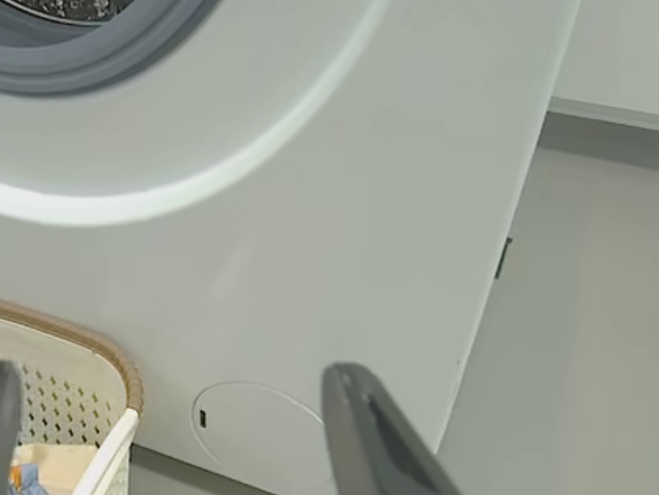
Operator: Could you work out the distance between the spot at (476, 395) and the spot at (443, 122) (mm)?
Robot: 373 mm
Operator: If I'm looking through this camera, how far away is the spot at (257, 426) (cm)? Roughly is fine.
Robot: 50 cm
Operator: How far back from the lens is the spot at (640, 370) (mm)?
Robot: 746 mm
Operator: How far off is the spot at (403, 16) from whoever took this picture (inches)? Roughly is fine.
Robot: 14 in
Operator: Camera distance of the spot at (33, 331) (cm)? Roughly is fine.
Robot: 50 cm
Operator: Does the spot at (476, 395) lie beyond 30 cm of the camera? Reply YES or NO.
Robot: YES
